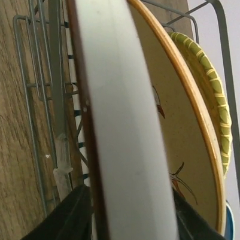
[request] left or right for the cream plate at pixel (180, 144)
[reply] right
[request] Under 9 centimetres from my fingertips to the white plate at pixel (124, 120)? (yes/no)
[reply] yes
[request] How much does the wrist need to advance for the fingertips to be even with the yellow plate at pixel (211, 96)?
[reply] 9.3 centimetres
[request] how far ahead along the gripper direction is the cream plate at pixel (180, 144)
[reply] 2.2 centimetres
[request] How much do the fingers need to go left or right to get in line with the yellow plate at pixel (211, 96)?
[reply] right by 6.6 centimetres
